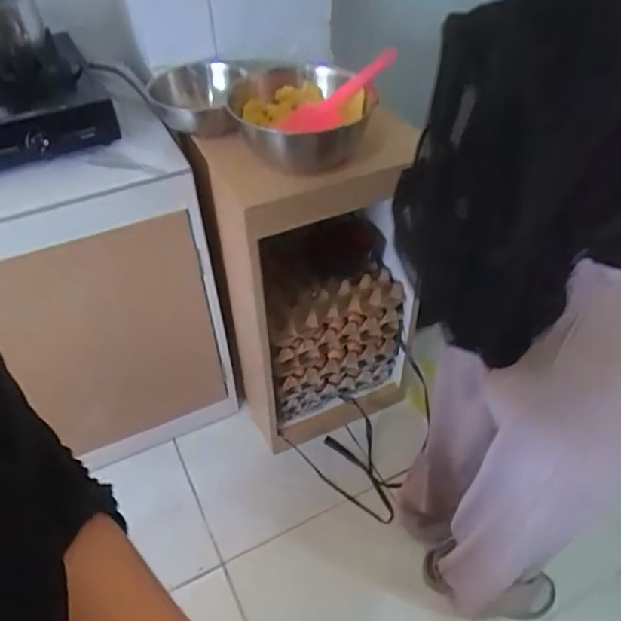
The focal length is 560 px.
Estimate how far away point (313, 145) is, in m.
0.872
